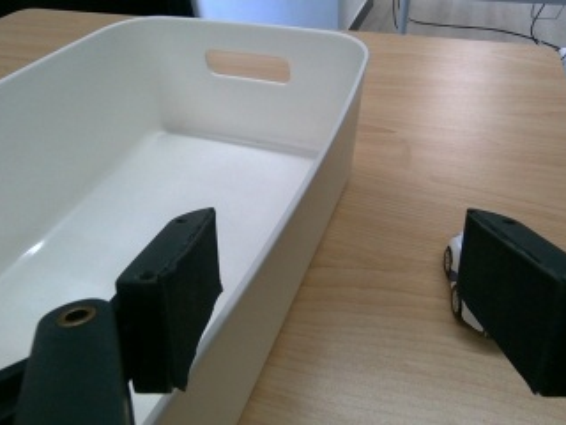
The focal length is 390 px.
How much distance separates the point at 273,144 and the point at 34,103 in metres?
0.167

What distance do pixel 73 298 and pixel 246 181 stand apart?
137 mm

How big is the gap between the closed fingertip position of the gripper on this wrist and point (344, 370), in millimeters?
107

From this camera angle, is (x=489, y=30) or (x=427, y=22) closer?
(x=489, y=30)

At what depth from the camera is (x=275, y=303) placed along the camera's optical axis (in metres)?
0.171

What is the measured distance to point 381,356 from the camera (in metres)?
0.192

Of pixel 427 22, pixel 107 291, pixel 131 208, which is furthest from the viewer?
pixel 427 22

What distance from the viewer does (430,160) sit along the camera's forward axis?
11.68 inches

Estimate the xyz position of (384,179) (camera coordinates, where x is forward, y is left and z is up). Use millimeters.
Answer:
(285, -77, 25)

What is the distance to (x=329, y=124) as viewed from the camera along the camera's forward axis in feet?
0.958

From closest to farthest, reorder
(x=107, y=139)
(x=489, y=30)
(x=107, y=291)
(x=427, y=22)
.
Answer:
(x=107, y=291), (x=107, y=139), (x=489, y=30), (x=427, y=22)

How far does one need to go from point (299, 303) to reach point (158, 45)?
238mm

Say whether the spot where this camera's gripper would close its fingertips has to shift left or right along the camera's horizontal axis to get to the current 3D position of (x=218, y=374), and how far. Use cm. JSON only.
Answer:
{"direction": "left", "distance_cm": 3.4}

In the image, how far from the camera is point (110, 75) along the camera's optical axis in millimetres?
300

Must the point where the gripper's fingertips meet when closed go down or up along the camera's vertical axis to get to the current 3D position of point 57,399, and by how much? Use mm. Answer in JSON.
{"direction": "down", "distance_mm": 17}

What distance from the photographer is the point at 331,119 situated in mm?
289

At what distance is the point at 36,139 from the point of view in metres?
0.260

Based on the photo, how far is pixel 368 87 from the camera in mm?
385

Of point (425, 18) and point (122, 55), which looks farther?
point (425, 18)

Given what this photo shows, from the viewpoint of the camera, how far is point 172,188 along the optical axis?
0.299 meters

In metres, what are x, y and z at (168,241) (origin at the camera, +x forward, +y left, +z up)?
(0.082, 0.024, -0.006)

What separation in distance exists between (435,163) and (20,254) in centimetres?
30.0

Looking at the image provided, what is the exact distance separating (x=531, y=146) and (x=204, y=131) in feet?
0.904

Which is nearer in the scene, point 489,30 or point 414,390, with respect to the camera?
point 414,390

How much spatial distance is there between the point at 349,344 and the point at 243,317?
0.101 meters

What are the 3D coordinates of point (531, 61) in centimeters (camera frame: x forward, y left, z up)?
(39.8, -26.9, 16.4)

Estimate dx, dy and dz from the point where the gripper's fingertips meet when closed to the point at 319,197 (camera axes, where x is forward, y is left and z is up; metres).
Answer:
(0.079, -0.003, 0.014)
